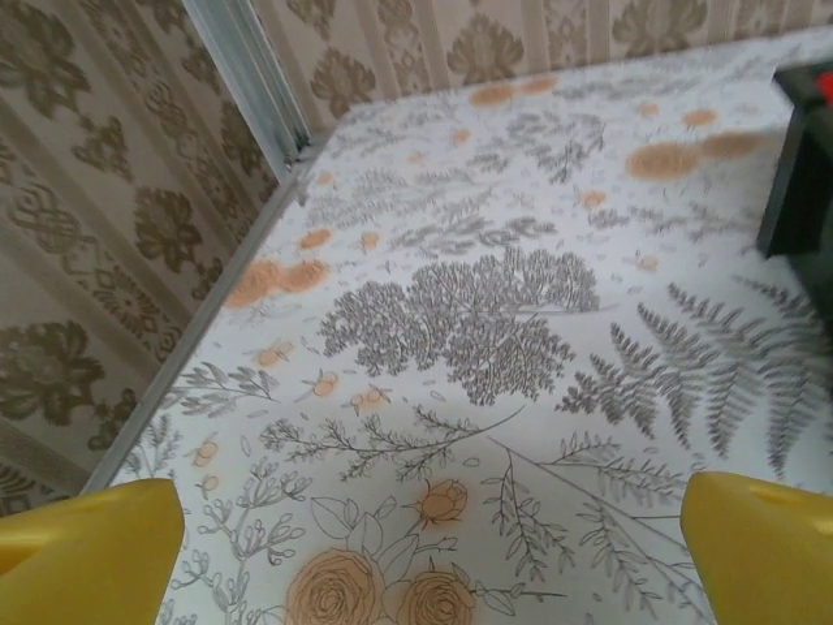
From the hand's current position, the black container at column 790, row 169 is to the right.
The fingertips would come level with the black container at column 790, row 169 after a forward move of 14.8 cm.
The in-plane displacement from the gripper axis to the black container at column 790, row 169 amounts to 15.3 cm right and 3.4 cm up.
